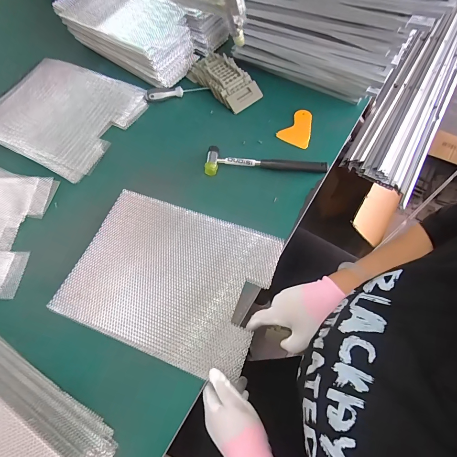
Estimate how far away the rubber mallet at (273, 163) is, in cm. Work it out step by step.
Opposite edges: (204, 163), (327, 163)
Physical size ≈ 25.0 cm
Size in the image = 327 - 204 = 123 px
Focal length ≈ 280 px
Distance = focal length * physical size / size in the image = 280 * 25.0 / 123 = 56.9 cm
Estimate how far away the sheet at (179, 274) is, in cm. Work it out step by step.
Opposite edges: (67, 275), (251, 338)
Physical size ≈ 33.7 cm
Size in the image = sqrt((251 - 67)^2 + (338 - 275)^2) = 194 px
Distance = focal length * physical size / size in the image = 280 * 33.7 / 194 = 48.6 cm
